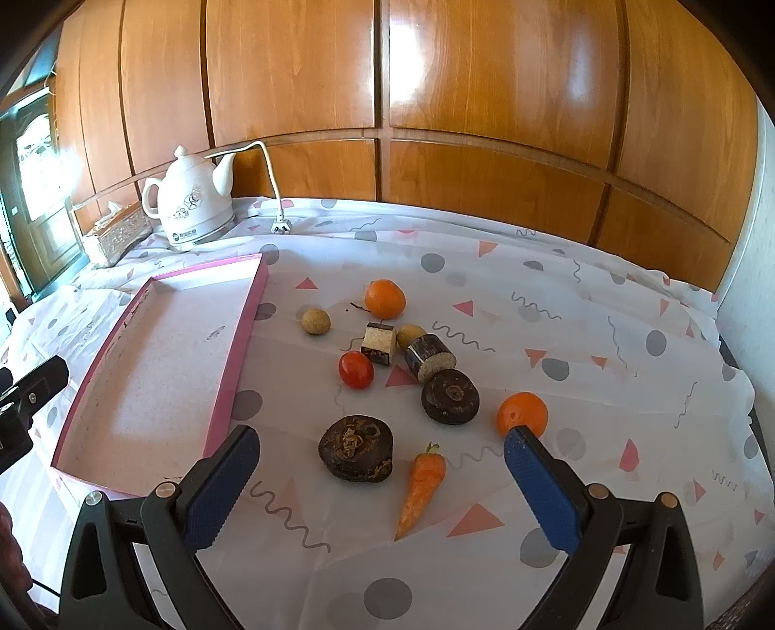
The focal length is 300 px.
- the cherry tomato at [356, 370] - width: 27 mm
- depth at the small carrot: 173 mm
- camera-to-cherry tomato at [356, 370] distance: 226 mm
